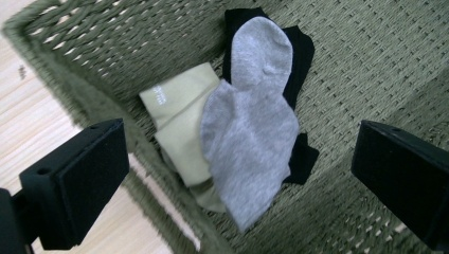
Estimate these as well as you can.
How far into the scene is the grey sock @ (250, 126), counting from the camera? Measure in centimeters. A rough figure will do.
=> 16 centimeters
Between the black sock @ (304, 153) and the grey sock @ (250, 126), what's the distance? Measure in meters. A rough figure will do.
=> 0.07 meters
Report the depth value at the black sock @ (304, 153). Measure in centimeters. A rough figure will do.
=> 20 centimeters
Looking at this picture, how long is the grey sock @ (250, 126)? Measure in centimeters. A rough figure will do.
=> 16 centimeters
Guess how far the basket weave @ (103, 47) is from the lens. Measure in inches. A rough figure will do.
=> 7 inches
